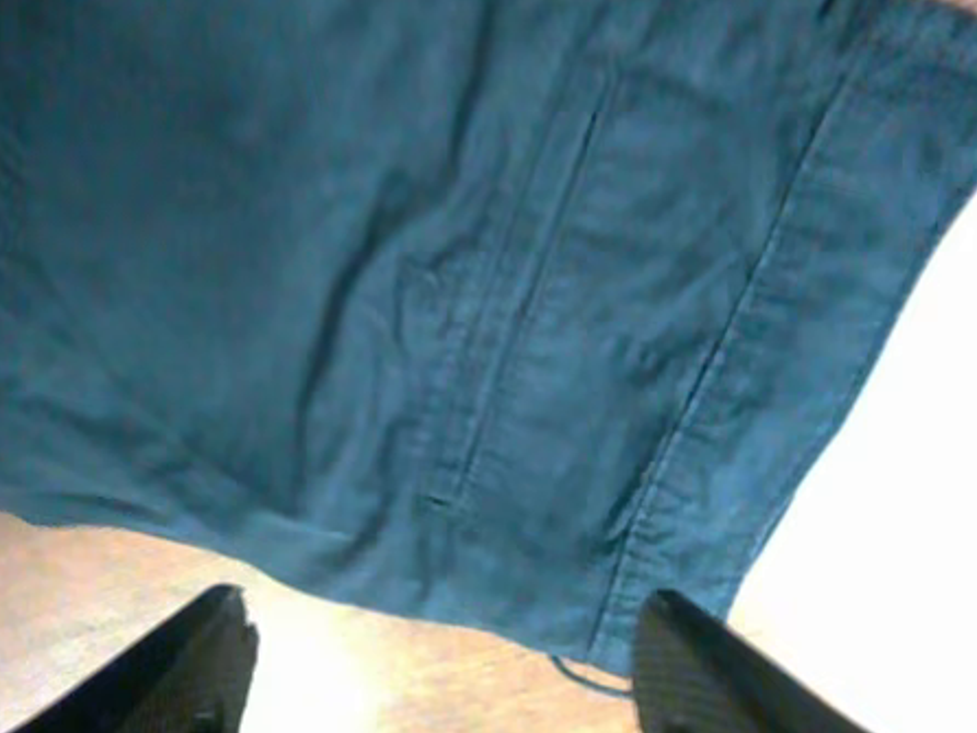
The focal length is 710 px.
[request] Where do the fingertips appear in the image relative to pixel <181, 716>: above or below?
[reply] Above
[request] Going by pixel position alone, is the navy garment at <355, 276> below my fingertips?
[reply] No
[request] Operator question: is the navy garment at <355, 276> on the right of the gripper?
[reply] No
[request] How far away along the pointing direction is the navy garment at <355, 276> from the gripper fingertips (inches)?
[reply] 6.2 inches
